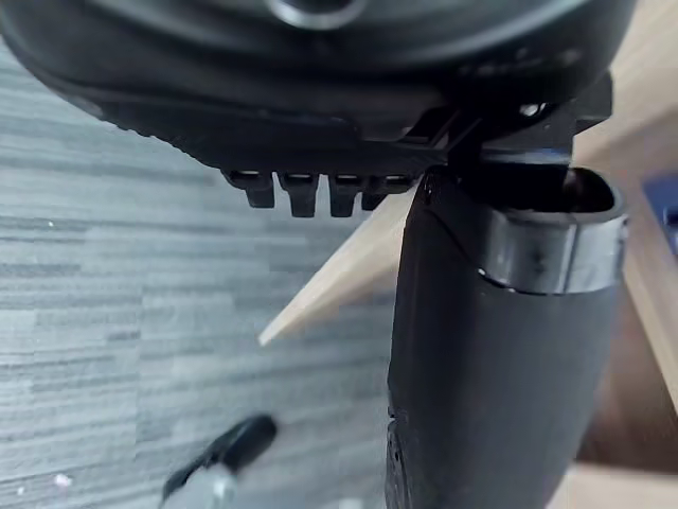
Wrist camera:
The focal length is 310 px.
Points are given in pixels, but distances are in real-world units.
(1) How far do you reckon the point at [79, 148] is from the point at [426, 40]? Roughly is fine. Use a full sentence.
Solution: From the point at [79, 148] to the point at [426, 40] it is 86 centimeters.
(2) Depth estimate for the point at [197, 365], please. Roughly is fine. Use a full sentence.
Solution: The point at [197, 365] has a depth from the camera of 59 centimeters.
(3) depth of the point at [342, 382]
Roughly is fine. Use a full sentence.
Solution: The distance from the camera to the point at [342, 382] is 68 centimeters.
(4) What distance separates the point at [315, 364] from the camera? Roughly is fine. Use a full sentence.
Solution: From the lens, the point at [315, 364] is about 67 centimeters away.
